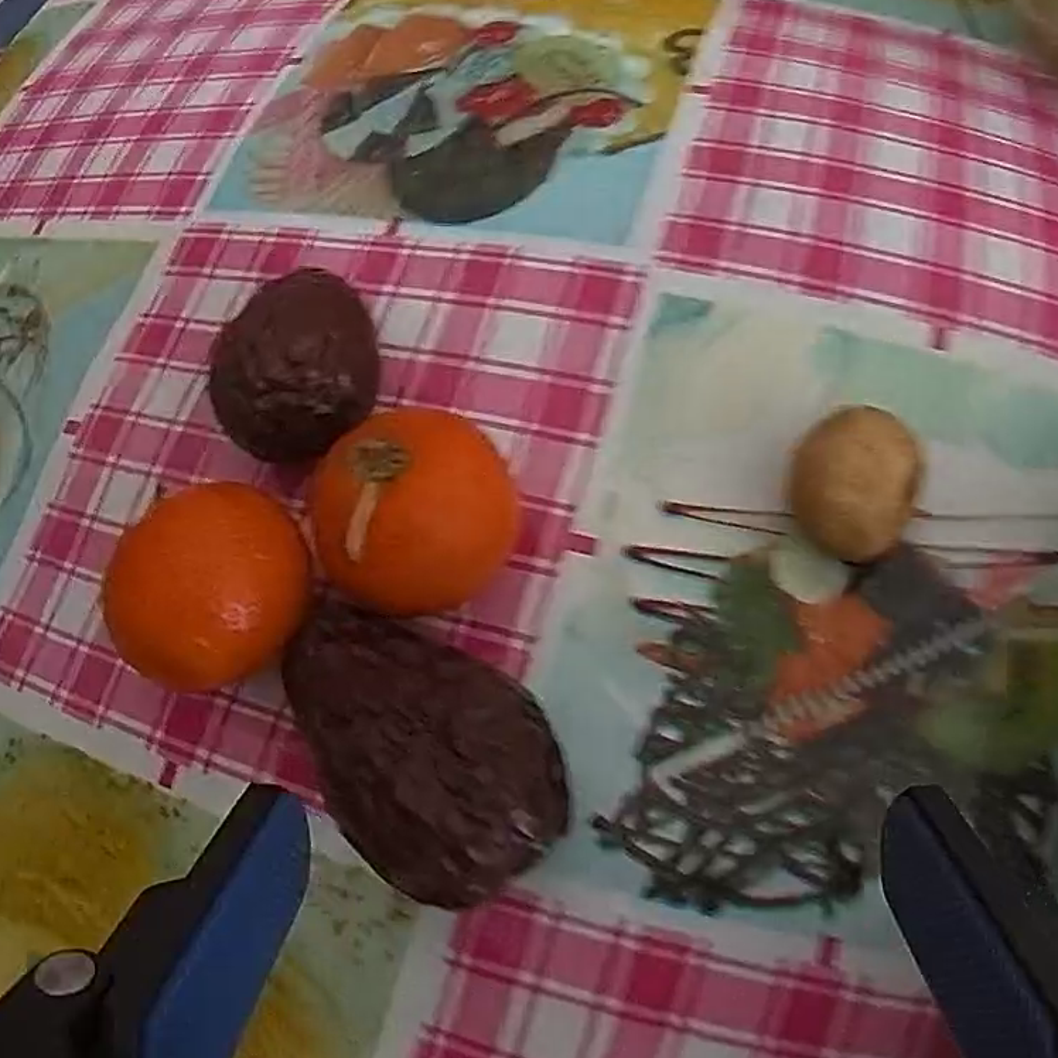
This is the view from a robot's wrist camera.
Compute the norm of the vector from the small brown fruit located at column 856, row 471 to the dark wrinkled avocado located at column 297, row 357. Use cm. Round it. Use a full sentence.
The actual distance between the small brown fruit located at column 856, row 471 and the dark wrinkled avocado located at column 297, row 357 is close to 10 centimeters.

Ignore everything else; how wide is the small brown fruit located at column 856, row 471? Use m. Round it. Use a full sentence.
The small brown fruit located at column 856, row 471 has a width of 0.02 meters.

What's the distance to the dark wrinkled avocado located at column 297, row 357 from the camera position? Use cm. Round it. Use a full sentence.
The estimated depth of the dark wrinkled avocado located at column 297, row 357 from the camera is 15 centimeters.

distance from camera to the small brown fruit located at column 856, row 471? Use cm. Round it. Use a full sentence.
The range from the camera to the small brown fruit located at column 856, row 471 is 14 centimeters.

